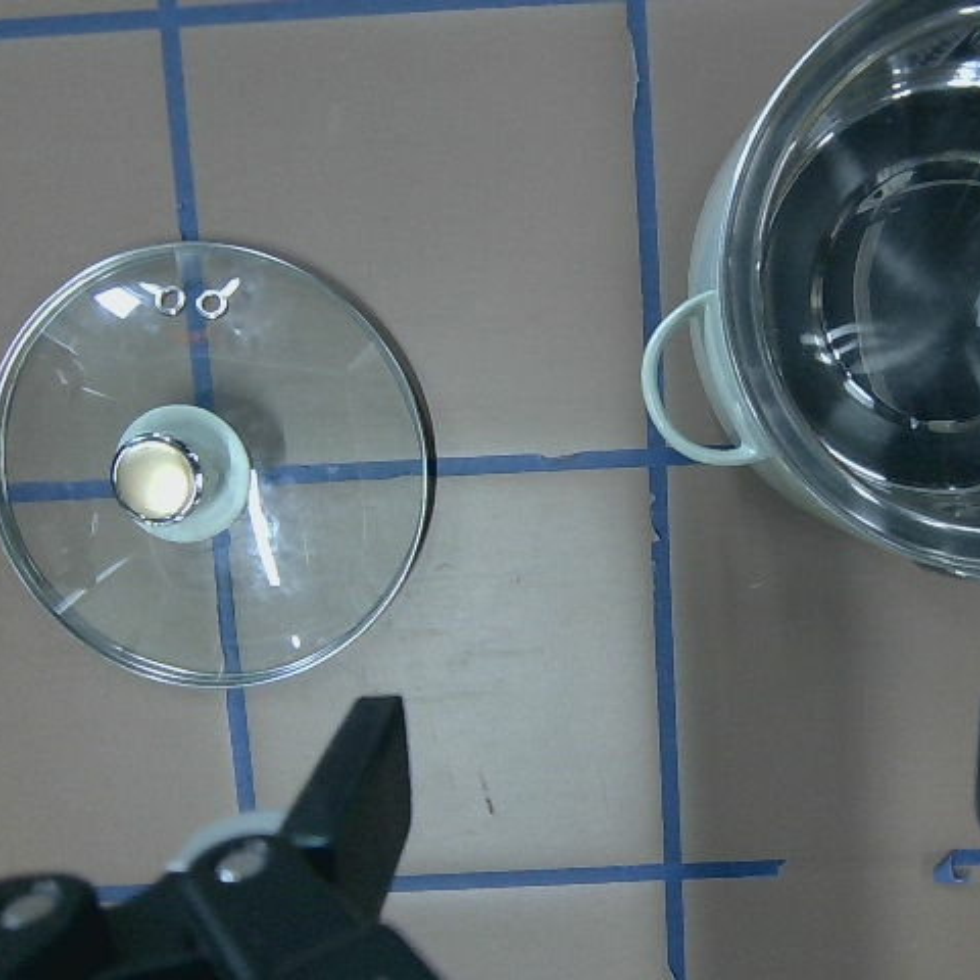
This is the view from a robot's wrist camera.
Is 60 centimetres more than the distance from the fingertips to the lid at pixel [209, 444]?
Yep.
